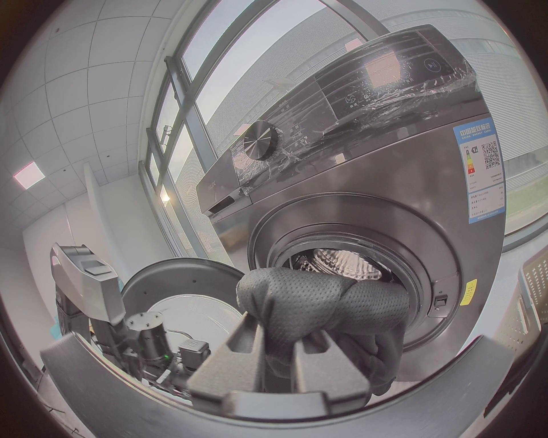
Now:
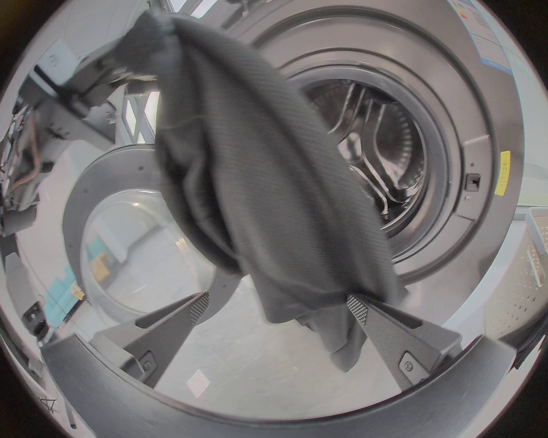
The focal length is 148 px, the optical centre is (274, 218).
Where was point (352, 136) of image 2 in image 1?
hidden
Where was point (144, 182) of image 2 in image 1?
[200, 291]
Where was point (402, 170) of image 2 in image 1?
hidden
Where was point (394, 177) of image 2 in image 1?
hidden
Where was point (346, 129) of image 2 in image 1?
hidden
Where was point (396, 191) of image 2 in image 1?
hidden
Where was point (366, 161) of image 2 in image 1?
hidden
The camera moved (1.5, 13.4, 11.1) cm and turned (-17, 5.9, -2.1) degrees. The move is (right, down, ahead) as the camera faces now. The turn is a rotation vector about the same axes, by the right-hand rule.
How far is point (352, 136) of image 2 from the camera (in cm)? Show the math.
In image 1: hidden, so can't triangulate
Depth by eye ~ 35.4 cm
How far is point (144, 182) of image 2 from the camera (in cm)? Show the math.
In image 1: (200, 291)
Lens distortion: too large to triangulate
Depth by eye ~ 20.7 cm
